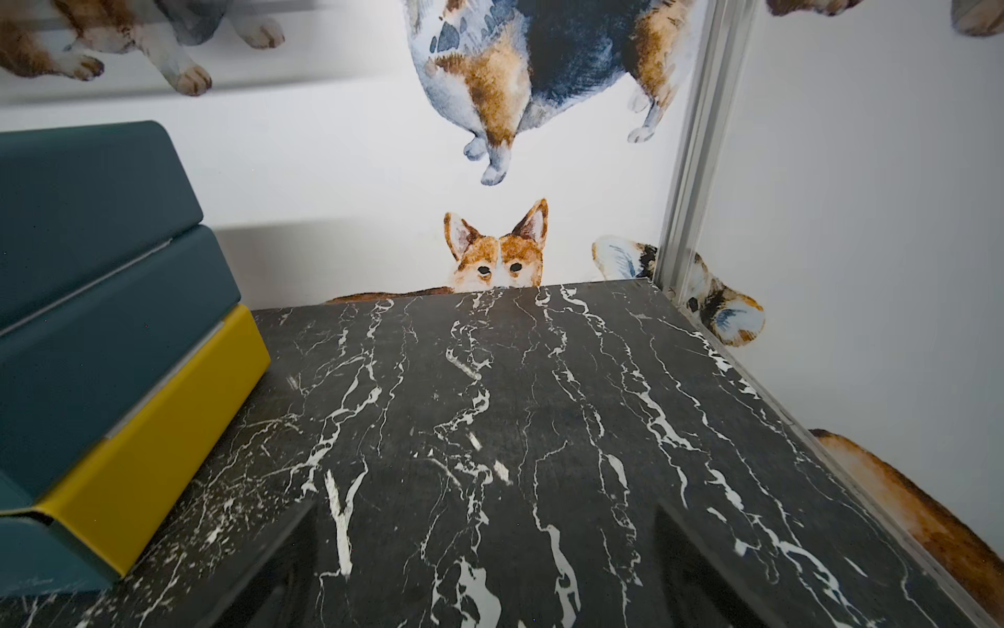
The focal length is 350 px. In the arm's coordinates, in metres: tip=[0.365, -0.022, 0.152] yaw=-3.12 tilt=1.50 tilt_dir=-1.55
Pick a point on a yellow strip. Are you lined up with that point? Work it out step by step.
Yellow strip: pixel (113, 500)
Spot straight below the gripper: below the picture
Offset right in the picture ~ -0.232 m
Offset up in the picture ~ 0.072 m
Picture right, in the arm's axes = (cos(yaw), sin(yaw)) = (cos(-3.12), sin(-3.12)) = (-1.000, -0.022)
Picture up, in the arm's axes = (-sin(yaw), cos(yaw)) = (0.022, -1.000)
Move = offset right * picture right + offset up * picture up = -0.232 * (-1.000, -0.022) + 0.072 * (0.022, -1.000) = (0.234, -0.067) m
Goal = tip + move = (0.365, -0.022) + (0.234, -0.067) = (0.599, -0.089) m
Distance to move = sqrt(0.234**2 + (-0.067)**2) = 0.243 m
Lined up (within 0.02 m)? 0.243 >= 0.02, so no
